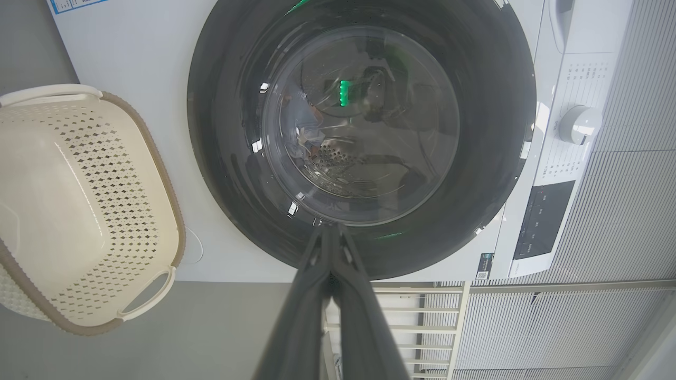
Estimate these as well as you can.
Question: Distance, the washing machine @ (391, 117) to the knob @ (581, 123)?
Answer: ~28.5 cm

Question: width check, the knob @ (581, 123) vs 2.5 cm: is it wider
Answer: yes

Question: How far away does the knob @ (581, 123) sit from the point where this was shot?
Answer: ~37.4 cm

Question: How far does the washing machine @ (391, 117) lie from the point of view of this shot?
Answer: ~39.7 cm

